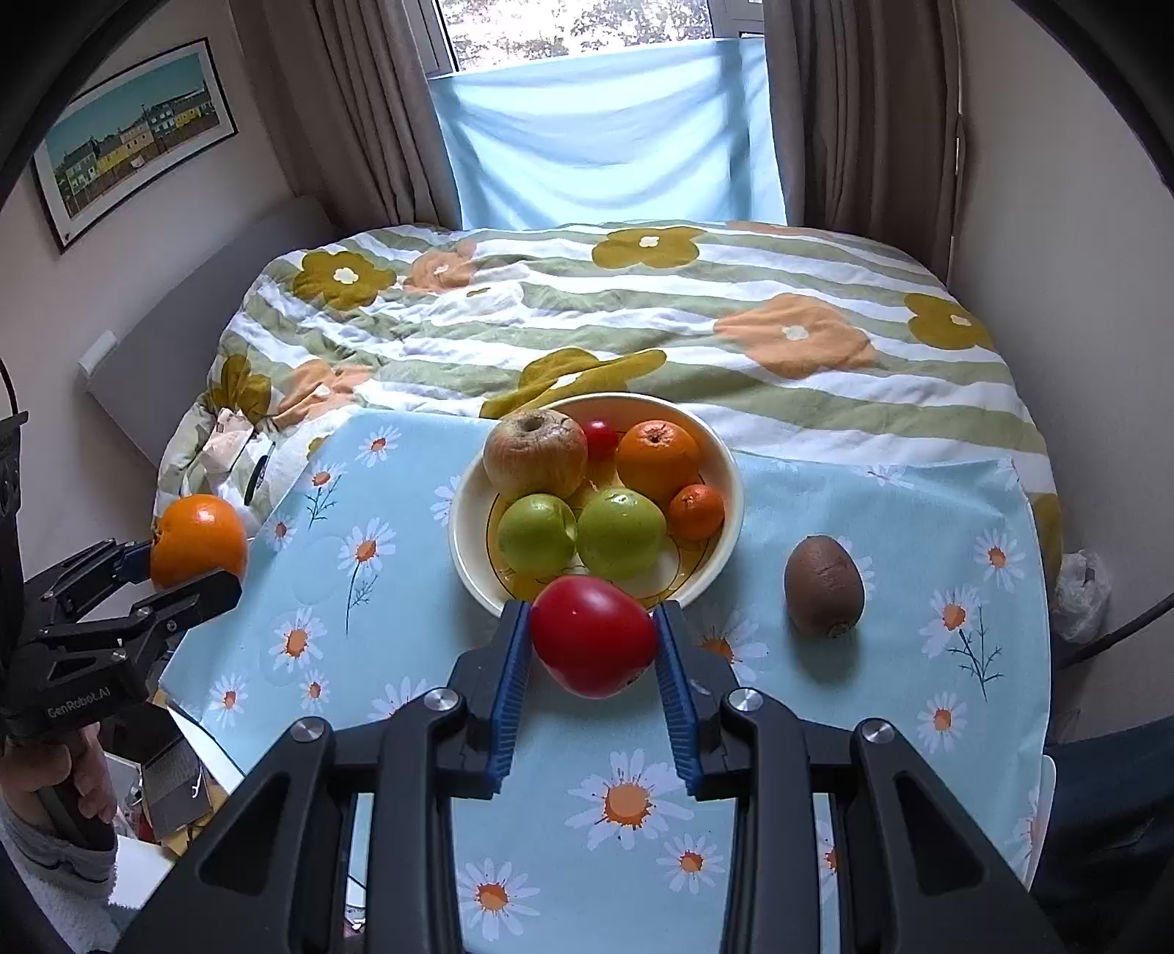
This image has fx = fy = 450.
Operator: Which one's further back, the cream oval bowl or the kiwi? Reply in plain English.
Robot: Comparing the cream oval bowl with the kiwi, the object at greater depth is the cream oval bowl.
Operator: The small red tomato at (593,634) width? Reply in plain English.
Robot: The width across the small red tomato at (593,634) works out to 3 cm.
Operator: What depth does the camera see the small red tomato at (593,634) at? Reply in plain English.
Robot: In camera coordinates, the small red tomato at (593,634) has a depth of 11 cm.
